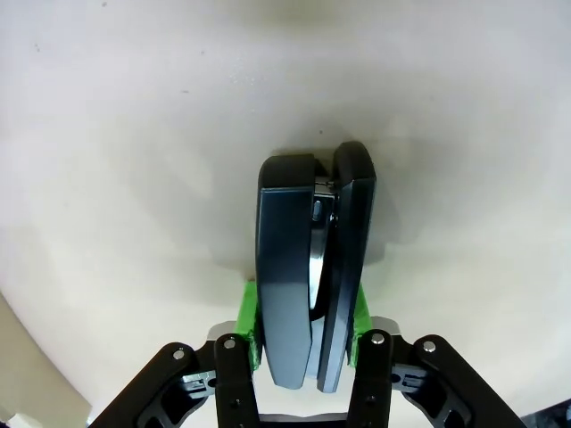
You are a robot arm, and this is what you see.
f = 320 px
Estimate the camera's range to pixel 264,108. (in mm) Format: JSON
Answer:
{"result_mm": 110}
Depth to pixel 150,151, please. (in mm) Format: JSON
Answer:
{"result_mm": 118}
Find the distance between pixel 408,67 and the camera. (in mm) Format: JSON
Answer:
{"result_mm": 99}
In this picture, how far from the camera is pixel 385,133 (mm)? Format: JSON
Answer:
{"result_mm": 112}
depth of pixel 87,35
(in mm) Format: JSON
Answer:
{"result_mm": 93}
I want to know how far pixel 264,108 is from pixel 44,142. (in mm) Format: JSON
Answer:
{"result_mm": 102}
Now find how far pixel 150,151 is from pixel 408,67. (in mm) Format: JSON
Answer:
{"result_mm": 101}
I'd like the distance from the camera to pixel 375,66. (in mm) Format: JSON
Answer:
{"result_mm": 100}
